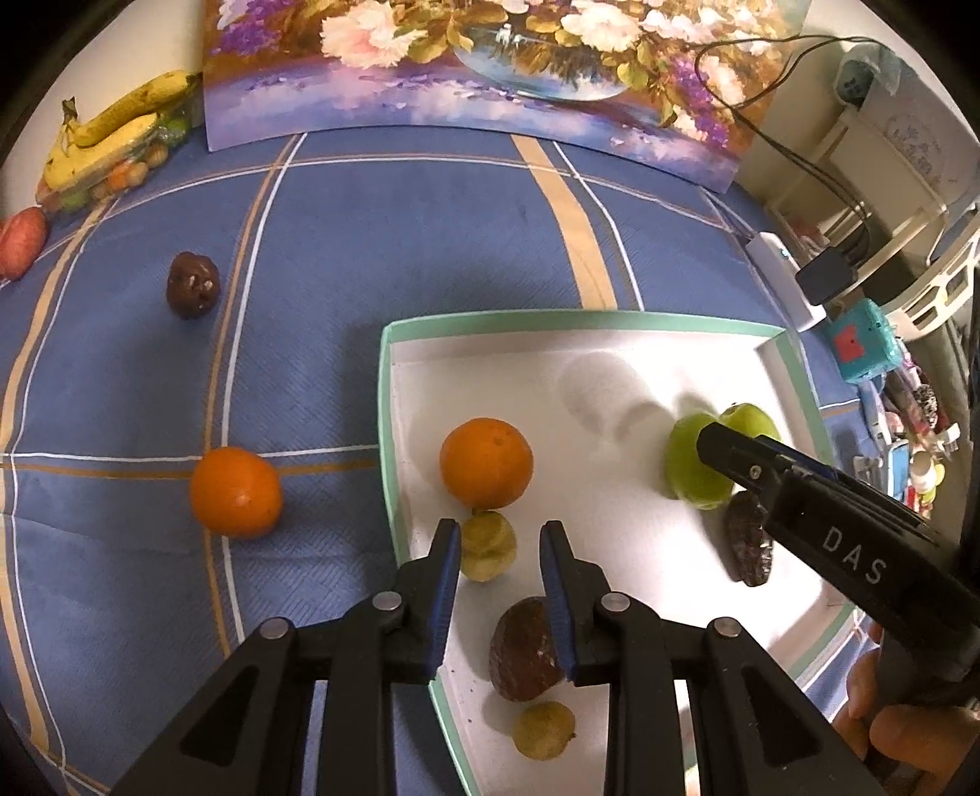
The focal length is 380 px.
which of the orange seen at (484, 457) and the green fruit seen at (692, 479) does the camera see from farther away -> The green fruit
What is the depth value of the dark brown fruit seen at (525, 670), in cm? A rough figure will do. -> Approx. 11 cm
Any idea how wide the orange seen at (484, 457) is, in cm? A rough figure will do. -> Approx. 3 cm
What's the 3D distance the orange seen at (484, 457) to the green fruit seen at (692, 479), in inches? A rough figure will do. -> Approx. 4 in
